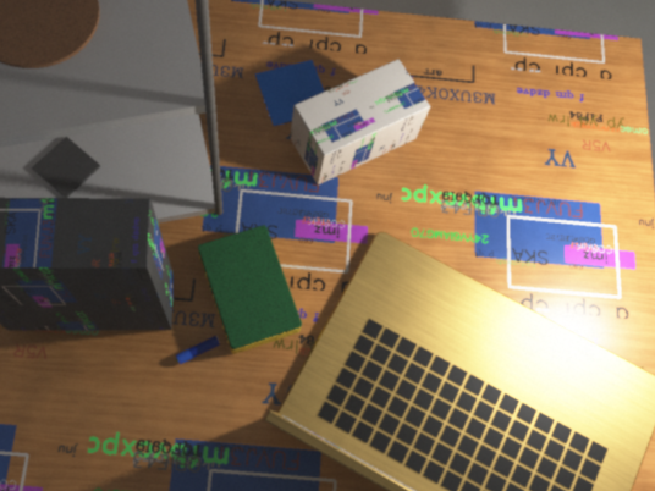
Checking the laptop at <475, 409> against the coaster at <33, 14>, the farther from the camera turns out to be the laptop.
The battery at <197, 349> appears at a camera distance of 72.3 cm.
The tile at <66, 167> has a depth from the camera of 76.7 cm.
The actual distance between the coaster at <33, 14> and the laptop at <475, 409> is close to 53.3 cm.
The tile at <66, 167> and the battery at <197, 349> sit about 23.8 cm from each other.
